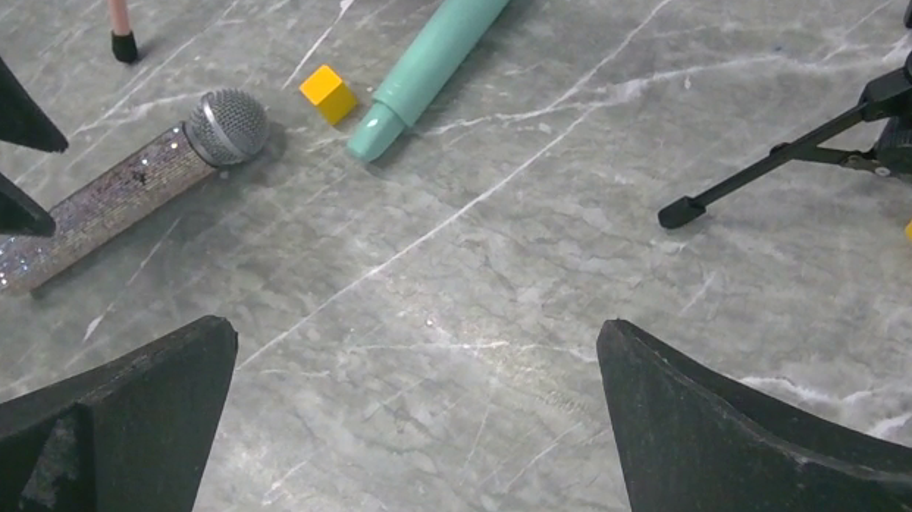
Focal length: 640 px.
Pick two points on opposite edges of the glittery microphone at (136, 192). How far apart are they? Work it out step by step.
Physical span ≈ 23.2 cm
Endpoints: (2, 290), (259, 103)
Apparent span = √((259 − 2)² + (290 − 103)²) = 318 px
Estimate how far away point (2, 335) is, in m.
0.47
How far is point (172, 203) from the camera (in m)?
0.47
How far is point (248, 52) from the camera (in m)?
0.50
